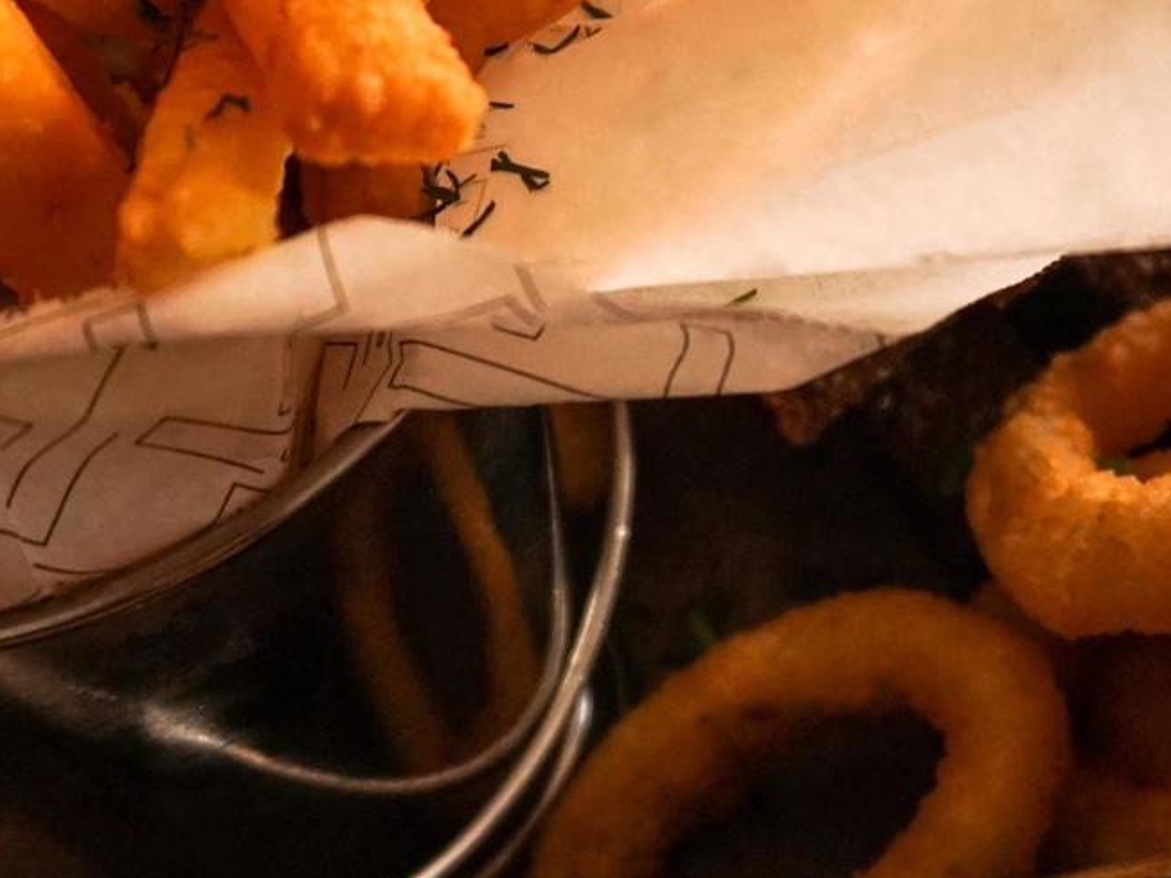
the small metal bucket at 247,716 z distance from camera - 24.5 cm
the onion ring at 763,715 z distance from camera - 27.6 cm
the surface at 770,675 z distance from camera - 27.5 cm
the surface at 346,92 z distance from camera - 19.1 cm
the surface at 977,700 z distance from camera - 26.3 cm
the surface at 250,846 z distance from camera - 26.1 cm
